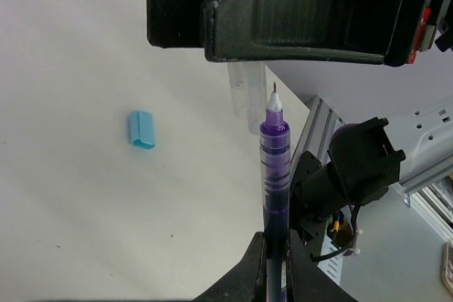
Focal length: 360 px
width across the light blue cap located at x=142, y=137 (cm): 2.3
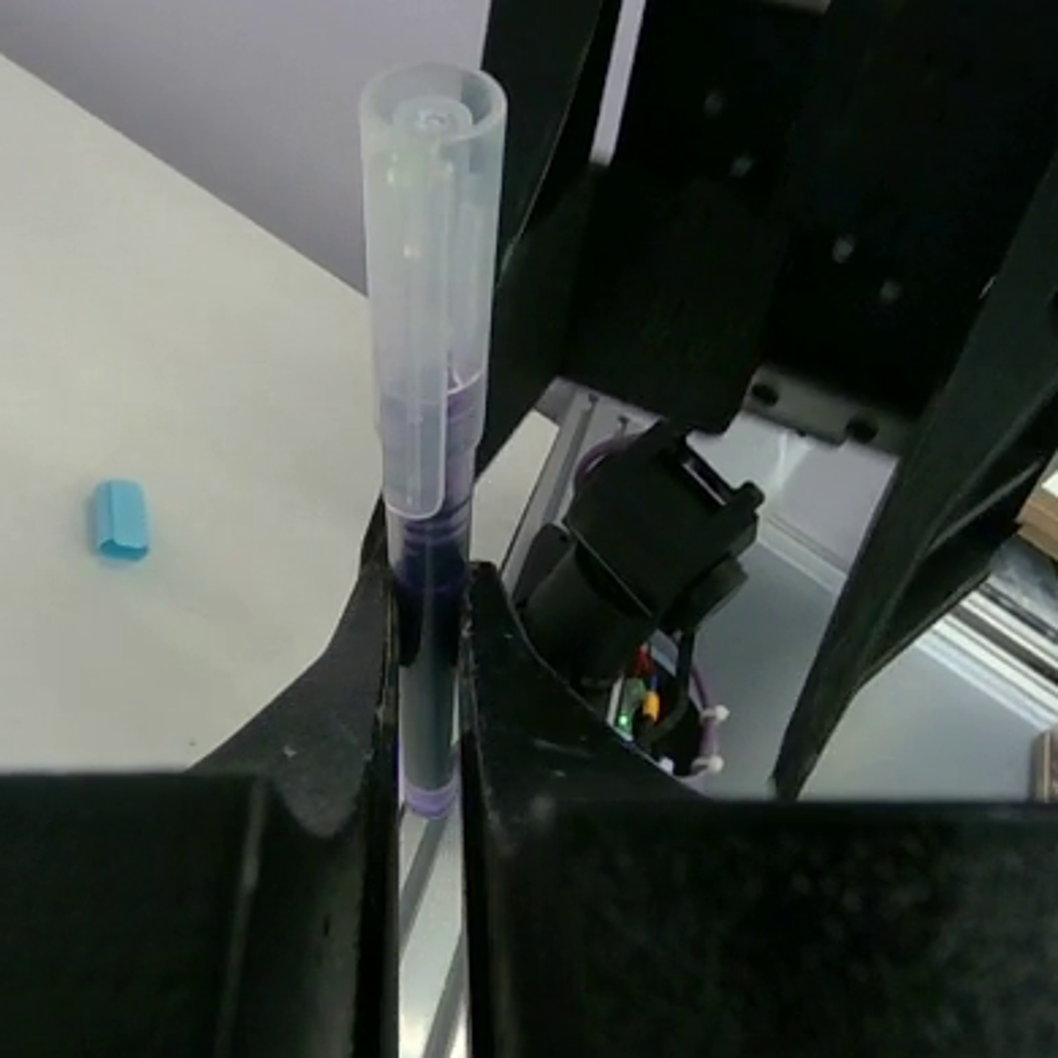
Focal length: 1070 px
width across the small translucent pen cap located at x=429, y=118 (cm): 1.1
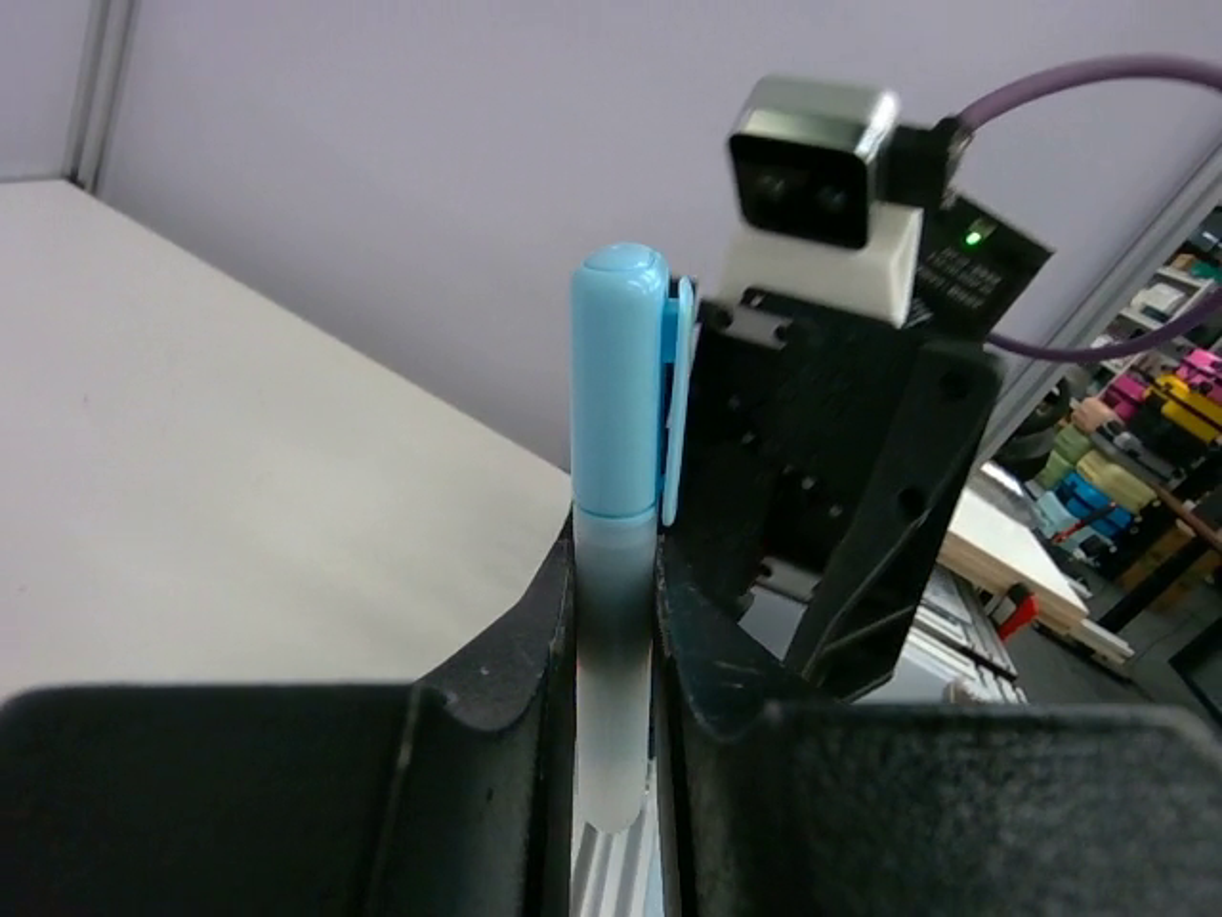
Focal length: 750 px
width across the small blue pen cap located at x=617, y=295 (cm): 1.2
